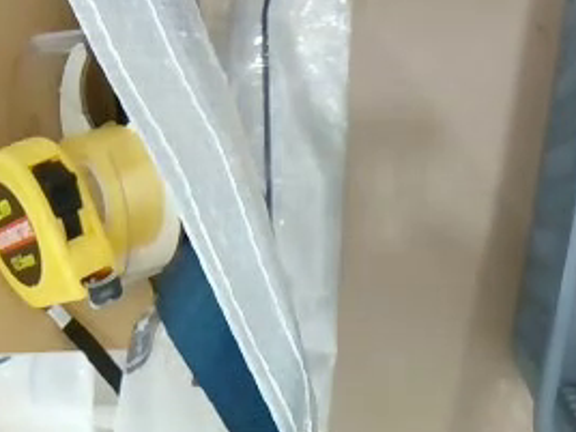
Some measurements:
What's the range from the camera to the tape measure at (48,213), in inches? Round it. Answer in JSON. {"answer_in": 9}
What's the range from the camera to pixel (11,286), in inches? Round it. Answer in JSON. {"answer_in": 11}
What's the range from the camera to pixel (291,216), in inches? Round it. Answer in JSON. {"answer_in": 13}
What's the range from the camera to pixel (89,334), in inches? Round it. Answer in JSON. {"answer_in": 12}
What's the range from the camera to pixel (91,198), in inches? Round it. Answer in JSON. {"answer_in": 10}
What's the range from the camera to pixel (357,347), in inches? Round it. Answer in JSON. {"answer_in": 14}
